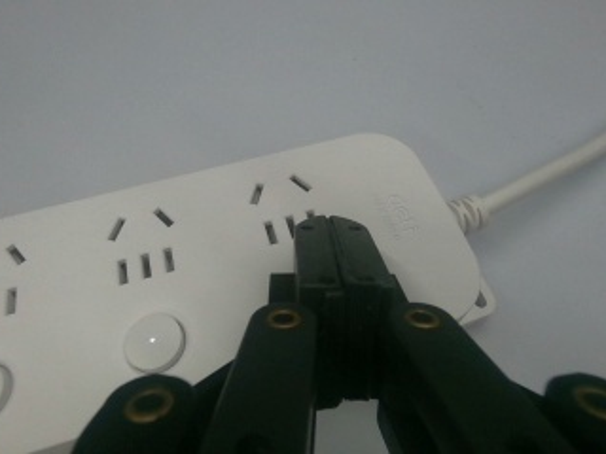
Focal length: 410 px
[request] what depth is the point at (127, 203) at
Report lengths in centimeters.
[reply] It's 13.0 cm away.
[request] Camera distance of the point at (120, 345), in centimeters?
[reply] The depth is 10.6 cm.
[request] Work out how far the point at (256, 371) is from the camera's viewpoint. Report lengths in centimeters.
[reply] The camera is 6.1 cm from the point at (256, 371).
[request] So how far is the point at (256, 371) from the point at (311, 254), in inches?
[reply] 1.4 in
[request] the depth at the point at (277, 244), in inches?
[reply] 4.9 in.
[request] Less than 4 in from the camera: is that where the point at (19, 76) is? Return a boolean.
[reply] False
